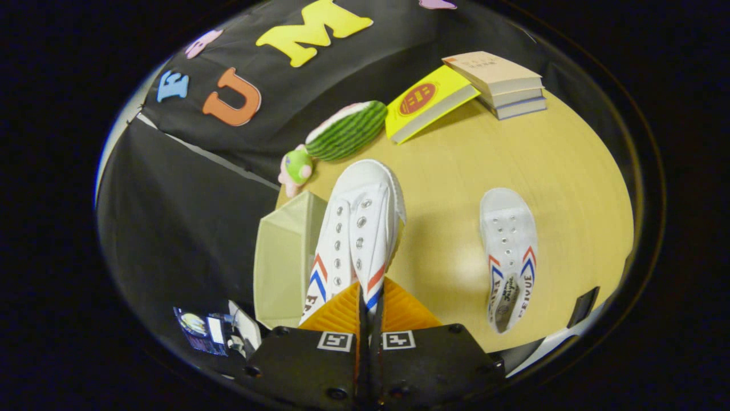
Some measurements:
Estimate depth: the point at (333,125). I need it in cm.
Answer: 44.7 cm
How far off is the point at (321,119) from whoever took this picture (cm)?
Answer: 66.4 cm
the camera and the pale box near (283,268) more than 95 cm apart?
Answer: no
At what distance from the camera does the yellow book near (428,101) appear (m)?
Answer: 0.350 m
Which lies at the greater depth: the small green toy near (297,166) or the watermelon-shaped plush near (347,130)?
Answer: the small green toy
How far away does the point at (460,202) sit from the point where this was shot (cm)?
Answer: 30.5 cm
